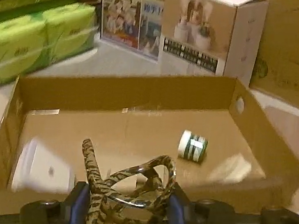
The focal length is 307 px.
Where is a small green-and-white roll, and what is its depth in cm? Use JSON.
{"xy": [193, 145], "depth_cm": 37.9}
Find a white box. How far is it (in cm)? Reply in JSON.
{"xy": [213, 31], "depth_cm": 43.8}
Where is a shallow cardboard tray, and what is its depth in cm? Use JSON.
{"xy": [133, 94], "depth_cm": 45.7}
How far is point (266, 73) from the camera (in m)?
0.545
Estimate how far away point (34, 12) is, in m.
0.575
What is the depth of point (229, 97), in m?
0.478
